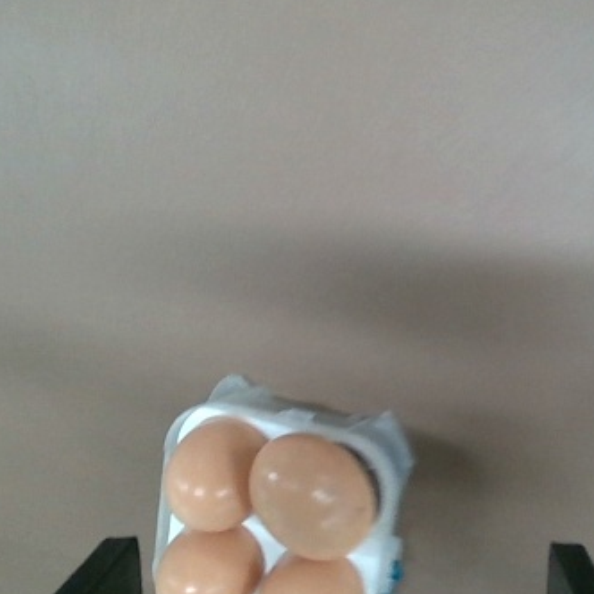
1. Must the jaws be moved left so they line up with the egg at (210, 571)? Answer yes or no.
yes
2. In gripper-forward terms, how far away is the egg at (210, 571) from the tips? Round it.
That'd be 9 cm.
